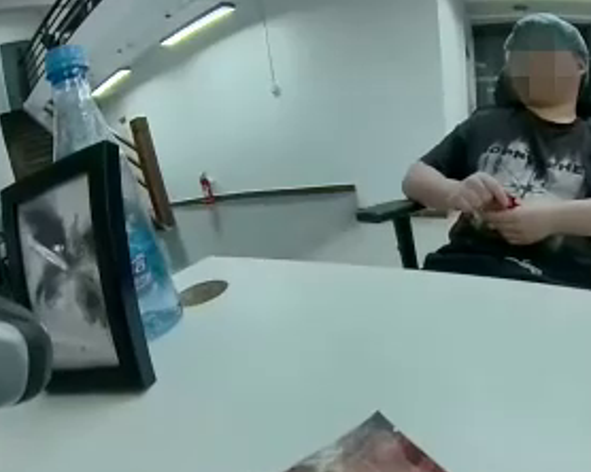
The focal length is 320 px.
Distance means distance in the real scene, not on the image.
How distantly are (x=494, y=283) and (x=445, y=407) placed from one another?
0.145 meters

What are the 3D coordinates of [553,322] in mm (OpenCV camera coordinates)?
(167, 48, 161)

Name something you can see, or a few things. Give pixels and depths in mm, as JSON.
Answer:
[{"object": "person", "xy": [538, 173], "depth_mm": 602}]

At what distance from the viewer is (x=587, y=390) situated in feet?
0.340

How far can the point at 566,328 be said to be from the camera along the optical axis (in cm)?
15.2

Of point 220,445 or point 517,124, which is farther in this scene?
point 517,124

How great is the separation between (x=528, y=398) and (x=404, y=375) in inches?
2.57

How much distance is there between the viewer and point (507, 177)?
647 millimetres

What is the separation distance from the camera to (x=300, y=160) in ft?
13.328

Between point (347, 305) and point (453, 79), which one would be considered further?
point (453, 79)

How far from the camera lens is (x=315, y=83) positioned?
143.09 inches

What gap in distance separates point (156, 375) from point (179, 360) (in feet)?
0.063

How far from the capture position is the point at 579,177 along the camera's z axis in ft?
1.778

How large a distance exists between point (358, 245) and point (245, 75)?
2.707 m

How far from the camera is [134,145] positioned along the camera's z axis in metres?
3.737

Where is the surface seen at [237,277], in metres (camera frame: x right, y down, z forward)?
(-0.063, 0.043, 0.348)

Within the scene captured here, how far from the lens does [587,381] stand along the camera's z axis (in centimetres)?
10.9

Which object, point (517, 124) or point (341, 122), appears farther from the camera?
point (341, 122)
